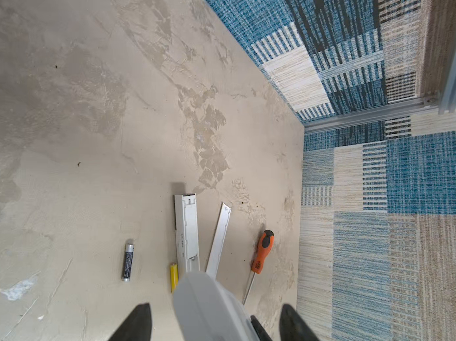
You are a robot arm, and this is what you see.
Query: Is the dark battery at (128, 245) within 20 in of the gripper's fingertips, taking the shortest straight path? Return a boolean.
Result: True
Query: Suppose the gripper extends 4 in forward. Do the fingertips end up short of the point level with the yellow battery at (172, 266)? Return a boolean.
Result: True
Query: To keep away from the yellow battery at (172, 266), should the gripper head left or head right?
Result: Right.
